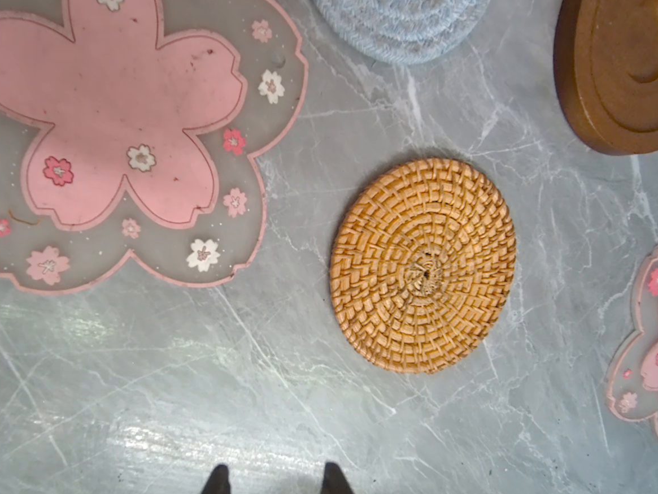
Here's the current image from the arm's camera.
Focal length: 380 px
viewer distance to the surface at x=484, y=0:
19.6 cm
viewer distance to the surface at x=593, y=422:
27.9 cm
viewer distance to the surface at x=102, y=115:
14.3 cm
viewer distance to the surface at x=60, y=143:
13.9 cm
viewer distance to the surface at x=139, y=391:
16.3 cm
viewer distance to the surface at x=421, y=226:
20.0 cm
